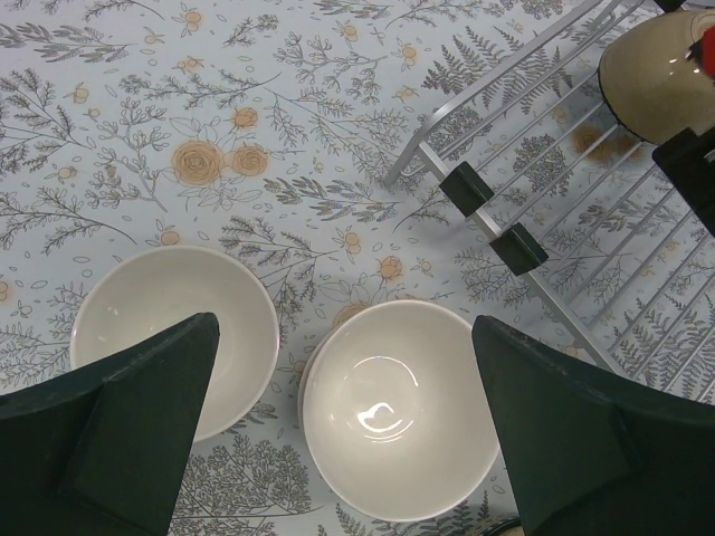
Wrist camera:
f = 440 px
Relative to the gripper, the rack near <627, 278> is on the right.
The gap between the jaw tips and the bowl near <170, 284> is about 18.5 cm.
